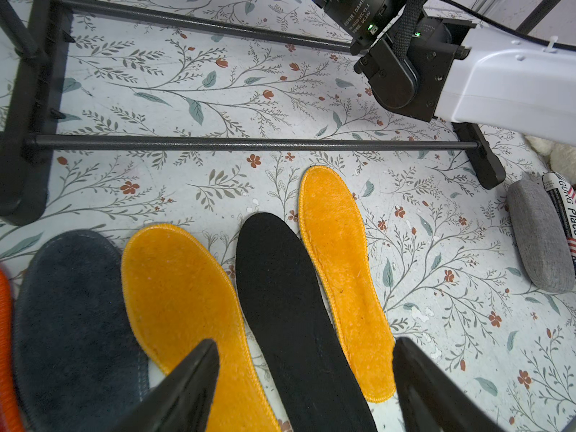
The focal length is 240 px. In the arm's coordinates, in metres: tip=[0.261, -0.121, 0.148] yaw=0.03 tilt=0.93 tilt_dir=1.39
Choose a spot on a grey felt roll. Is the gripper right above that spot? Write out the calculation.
Grey felt roll: at (541, 239)
Going straight down, the gripper lands at: (272, 340)
Error right in the picture ≈ 0.352 m
Error up in the picture ≈ 0.110 m
Picture right, in the arm's axes = (cos(yaw), sin(yaw)) = (cos(0.03), sin(0.03)) = (1.000, 0.030)
Picture up, in the arm's axes = (-sin(yaw), cos(yaw)) = (-0.030, 1.000)
Move = error right · picture right + error up · picture up = 0.352 · (1.000, 0.030) + 0.110 · (-0.030, 1.000) = (0.349, 0.121) m
Goal = tip + move = (0.261, -0.121) + (0.349, 0.121) = (0.610, 0.000) m
Length of the move = √(0.349² + 0.121²) = 0.369 m
Lined up (within 0.02 m)? 0.369 ≥ 0.02, so no
